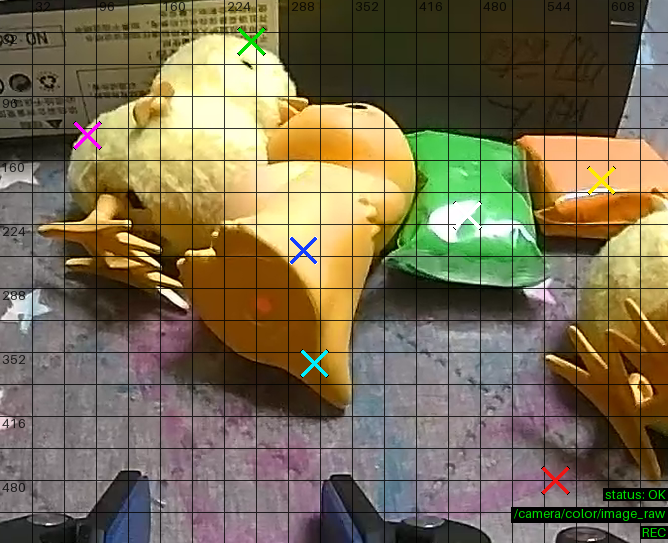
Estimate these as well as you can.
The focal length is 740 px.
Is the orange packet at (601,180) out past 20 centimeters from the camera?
yes

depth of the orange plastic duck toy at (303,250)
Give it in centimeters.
17.1 centimeters

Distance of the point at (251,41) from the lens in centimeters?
24.8 centimeters

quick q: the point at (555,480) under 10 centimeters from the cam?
no

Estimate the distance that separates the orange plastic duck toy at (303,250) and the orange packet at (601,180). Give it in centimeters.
12.9 centimeters

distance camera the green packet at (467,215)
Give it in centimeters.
22.3 centimeters

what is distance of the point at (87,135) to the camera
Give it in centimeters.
21.4 centimeters

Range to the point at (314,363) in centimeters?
18.1 centimeters

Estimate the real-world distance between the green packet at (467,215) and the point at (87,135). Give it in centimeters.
11.8 centimeters

